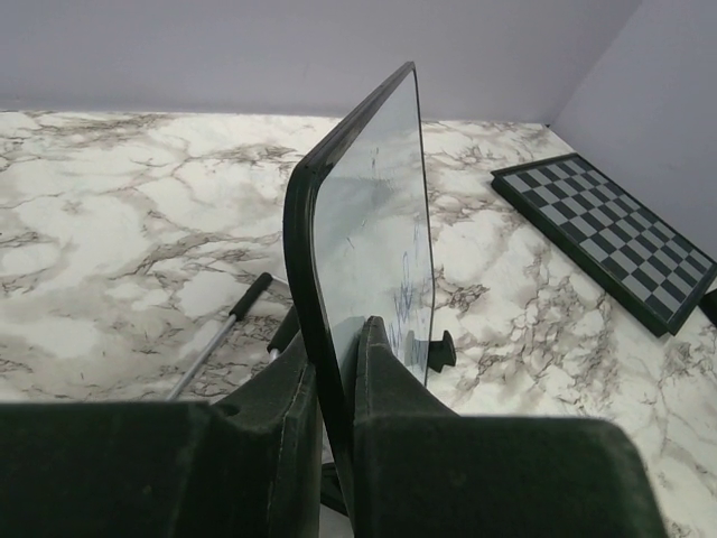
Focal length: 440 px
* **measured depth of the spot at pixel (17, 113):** 15.8 inches
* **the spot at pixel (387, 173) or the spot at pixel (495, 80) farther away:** the spot at pixel (495, 80)
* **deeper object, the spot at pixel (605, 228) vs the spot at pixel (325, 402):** the spot at pixel (605, 228)
